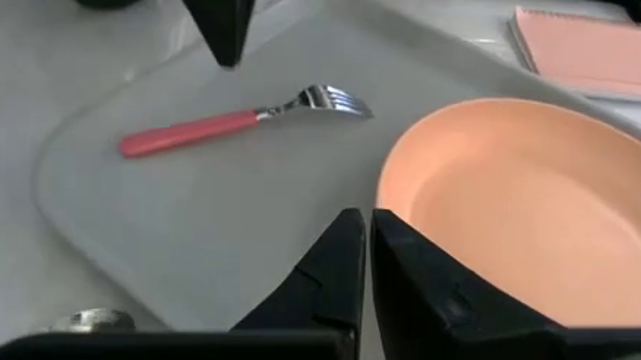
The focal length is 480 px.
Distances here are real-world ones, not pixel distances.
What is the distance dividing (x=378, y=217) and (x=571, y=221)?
288 millimetres

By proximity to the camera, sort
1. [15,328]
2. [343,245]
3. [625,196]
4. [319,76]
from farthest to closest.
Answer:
[319,76] → [625,196] → [15,328] → [343,245]

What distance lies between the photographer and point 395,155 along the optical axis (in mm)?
314

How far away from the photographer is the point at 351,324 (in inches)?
2.42

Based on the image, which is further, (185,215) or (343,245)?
(185,215)

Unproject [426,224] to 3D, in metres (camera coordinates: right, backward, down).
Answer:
(0.071, -0.318, 0.029)

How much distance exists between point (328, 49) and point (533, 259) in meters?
0.250

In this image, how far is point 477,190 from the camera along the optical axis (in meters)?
0.343

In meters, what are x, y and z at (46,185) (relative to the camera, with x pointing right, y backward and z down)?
(-0.170, -0.298, 0.003)

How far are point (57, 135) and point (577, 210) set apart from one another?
367 millimetres

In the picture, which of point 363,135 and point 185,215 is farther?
point 363,135

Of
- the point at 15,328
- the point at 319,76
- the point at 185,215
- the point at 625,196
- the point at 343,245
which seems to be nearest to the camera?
the point at 343,245

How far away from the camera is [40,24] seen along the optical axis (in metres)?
0.418

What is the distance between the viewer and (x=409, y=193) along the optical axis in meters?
0.321

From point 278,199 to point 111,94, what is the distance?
14.8 cm

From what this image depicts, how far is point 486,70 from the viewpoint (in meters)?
0.426

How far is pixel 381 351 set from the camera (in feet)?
0.867

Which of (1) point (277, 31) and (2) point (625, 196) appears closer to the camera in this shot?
(2) point (625, 196)

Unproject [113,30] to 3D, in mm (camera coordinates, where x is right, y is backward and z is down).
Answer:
(-185, -423, -134)

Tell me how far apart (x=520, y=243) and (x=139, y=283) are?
0.240 metres

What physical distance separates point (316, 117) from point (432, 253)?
301 mm

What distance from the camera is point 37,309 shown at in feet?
0.857

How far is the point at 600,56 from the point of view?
1.540 ft
